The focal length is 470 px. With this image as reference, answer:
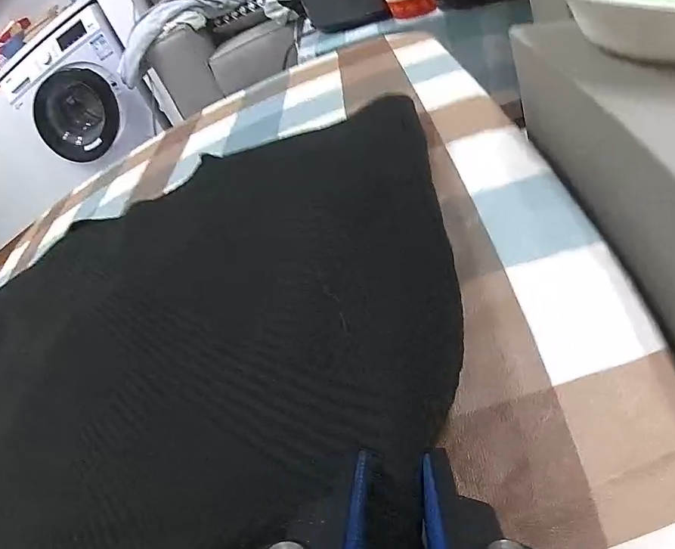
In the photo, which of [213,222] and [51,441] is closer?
[51,441]

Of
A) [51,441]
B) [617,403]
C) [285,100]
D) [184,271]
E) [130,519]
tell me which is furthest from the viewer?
[285,100]

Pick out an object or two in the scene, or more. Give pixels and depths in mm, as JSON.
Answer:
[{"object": "white basin", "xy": [650, 19], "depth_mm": 175}]

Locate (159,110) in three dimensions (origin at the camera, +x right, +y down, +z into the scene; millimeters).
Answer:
(-832, -784, 1964)

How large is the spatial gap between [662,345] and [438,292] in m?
0.099

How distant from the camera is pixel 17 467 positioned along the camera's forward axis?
22.7 centimetres

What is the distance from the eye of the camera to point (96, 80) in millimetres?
1817

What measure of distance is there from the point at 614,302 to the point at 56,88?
2499mm

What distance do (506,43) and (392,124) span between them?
0.870 meters

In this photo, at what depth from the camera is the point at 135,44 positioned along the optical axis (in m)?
1.609

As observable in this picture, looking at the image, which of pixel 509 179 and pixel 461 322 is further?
pixel 509 179

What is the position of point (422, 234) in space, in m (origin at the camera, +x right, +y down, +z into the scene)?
(0.042, -0.020, 0.228)

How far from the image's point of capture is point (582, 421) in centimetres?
14.2

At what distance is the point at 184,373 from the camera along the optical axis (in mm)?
223

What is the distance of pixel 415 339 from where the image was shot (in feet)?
0.602

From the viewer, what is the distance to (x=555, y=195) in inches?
9.09

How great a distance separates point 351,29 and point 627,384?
1171 mm

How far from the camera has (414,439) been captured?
0.501ft
